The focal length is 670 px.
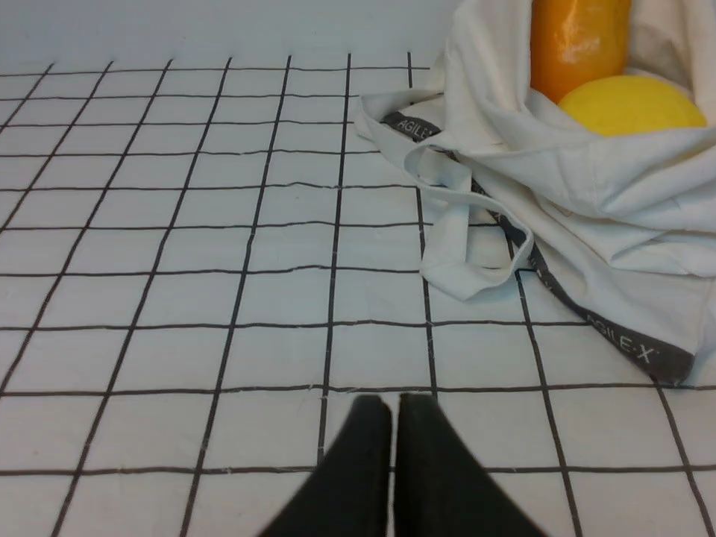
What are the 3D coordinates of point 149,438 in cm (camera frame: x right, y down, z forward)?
(-8.6, 7.0, 28.1)

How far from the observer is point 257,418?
28.7 centimetres

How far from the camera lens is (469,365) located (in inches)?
11.98

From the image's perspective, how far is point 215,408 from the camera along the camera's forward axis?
29.2 cm

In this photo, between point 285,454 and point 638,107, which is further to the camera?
point 638,107

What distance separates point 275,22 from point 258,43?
22mm

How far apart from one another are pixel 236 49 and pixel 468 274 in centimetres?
31.7

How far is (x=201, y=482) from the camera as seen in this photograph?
0.265 metres

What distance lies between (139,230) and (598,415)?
0.262m

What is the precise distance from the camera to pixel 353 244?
37.2 cm

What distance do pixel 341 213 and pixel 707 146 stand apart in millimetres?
193

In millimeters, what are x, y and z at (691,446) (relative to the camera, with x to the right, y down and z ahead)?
(135, 72, 270)

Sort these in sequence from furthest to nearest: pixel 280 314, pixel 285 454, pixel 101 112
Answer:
1. pixel 101 112
2. pixel 280 314
3. pixel 285 454

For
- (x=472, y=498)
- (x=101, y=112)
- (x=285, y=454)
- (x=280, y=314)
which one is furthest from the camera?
(x=101, y=112)

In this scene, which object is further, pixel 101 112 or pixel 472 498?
pixel 101 112

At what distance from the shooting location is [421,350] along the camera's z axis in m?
0.312

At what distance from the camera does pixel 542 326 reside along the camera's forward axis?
0.322 meters

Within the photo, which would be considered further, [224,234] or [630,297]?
[224,234]

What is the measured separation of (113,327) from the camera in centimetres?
33.0

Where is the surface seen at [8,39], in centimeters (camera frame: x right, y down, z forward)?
(-27.3, -18.0, 54.1)

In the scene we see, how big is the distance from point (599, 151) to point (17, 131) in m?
0.383

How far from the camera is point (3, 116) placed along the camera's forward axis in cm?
49.0

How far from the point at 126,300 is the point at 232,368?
75 mm
